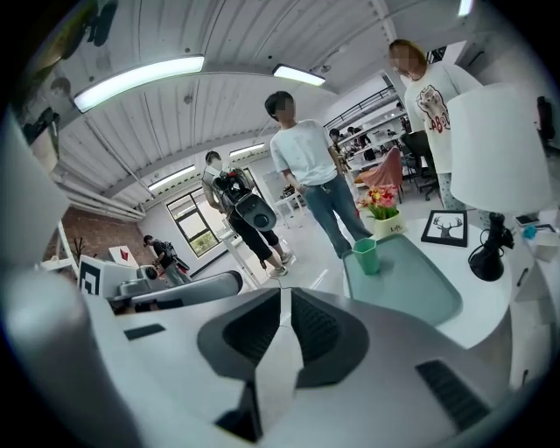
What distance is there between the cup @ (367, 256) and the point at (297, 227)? It's about 118 in.
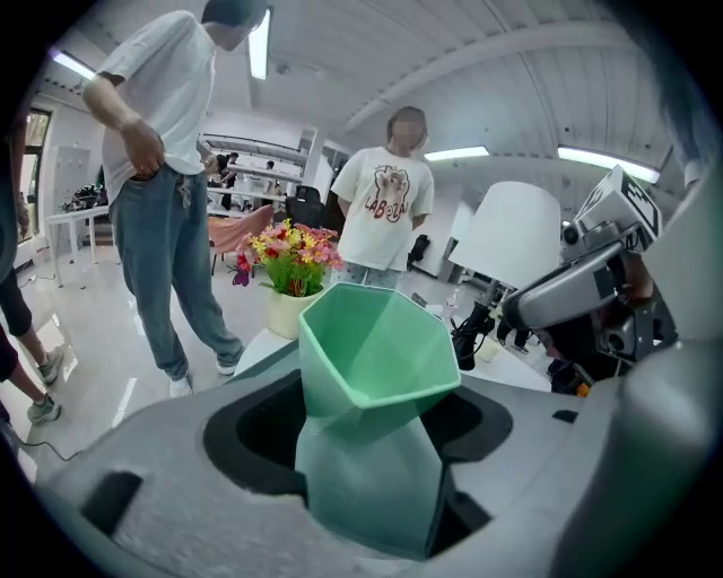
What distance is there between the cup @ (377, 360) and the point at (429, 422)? It's about 2 in.
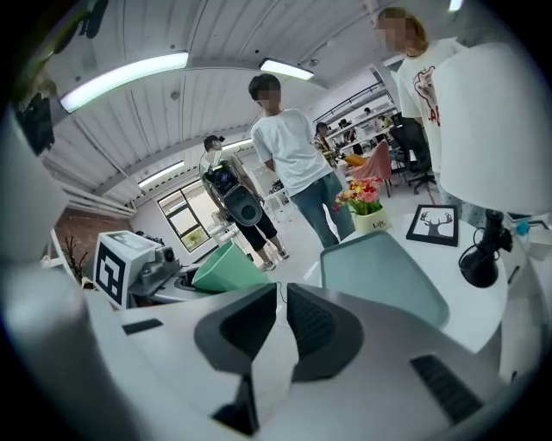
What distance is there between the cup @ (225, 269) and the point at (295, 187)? It's about 33 in.
